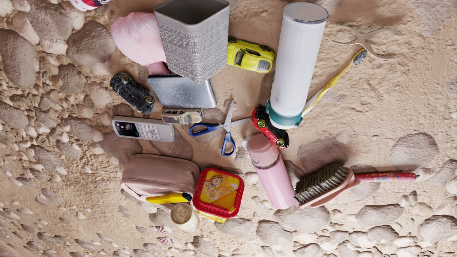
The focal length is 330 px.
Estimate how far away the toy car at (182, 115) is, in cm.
70.6
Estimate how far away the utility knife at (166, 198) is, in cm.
80.2
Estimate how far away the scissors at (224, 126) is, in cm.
72.5
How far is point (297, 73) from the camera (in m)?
0.526
